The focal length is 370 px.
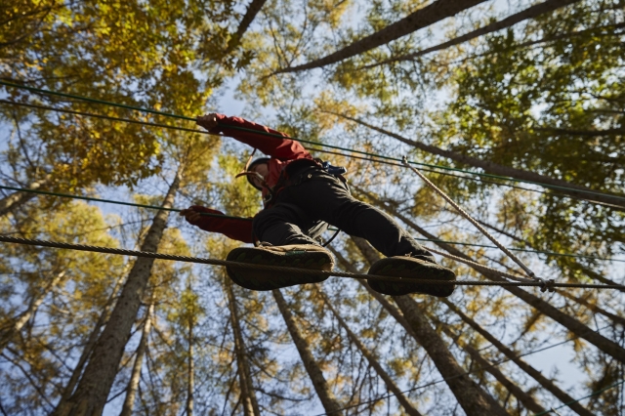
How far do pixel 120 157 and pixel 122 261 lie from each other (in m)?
5.65

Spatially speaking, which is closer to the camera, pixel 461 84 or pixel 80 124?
pixel 80 124

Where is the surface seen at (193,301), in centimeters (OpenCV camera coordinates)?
(-271, 213, 852)

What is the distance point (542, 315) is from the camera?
7543mm

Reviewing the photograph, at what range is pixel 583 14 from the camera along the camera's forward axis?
19.1 ft

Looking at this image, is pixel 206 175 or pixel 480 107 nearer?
pixel 480 107

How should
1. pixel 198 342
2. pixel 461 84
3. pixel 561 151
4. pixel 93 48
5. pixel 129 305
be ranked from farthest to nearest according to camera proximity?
pixel 198 342 → pixel 461 84 → pixel 561 151 → pixel 93 48 → pixel 129 305

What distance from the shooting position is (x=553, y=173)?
6.05 metres

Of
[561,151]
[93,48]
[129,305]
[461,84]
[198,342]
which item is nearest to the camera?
[129,305]

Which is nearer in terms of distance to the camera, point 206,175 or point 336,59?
point 336,59

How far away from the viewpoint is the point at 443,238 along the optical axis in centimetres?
887

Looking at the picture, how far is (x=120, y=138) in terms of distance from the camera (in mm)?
5105

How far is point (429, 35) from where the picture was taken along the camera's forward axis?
7516 millimetres

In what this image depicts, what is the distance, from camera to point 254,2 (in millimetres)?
5078

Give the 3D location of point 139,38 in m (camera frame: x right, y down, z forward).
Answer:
(-2.20, -2.15, 4.73)

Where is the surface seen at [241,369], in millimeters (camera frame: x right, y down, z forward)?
(-1315, 3001, 6934)

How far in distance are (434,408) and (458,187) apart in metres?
4.45

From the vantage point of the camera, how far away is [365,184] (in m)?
8.97

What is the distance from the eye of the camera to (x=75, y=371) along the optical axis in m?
6.67

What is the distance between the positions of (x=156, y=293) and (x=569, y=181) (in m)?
9.12

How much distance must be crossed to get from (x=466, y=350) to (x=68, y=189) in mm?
7159

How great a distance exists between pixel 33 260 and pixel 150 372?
3.87 m

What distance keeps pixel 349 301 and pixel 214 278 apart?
10.9 ft
